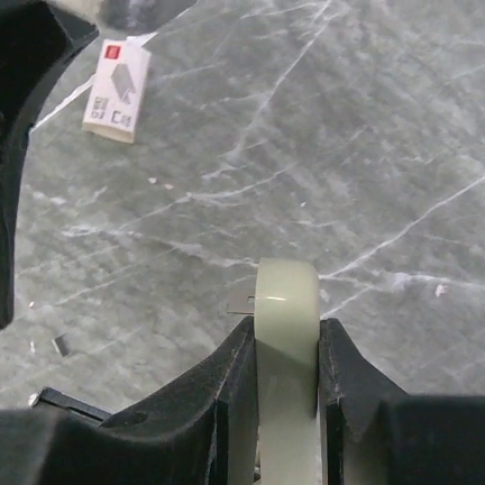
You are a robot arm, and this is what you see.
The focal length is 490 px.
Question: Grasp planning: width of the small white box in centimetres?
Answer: 2.9

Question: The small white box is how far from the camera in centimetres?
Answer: 28.3

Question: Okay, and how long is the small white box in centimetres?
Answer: 5.8

